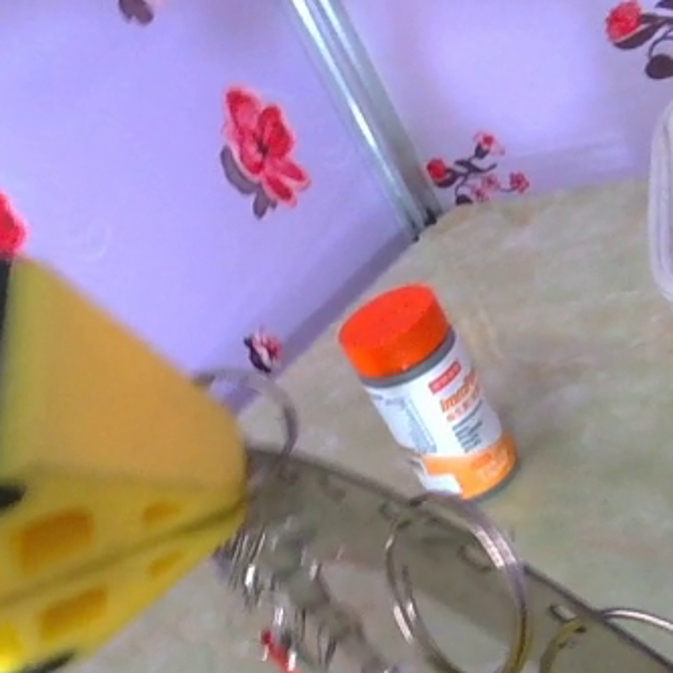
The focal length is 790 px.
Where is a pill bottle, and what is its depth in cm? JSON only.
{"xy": [399, 340], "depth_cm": 36.5}
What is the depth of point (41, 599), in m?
0.10
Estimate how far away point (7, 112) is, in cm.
61.5
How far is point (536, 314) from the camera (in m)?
0.52
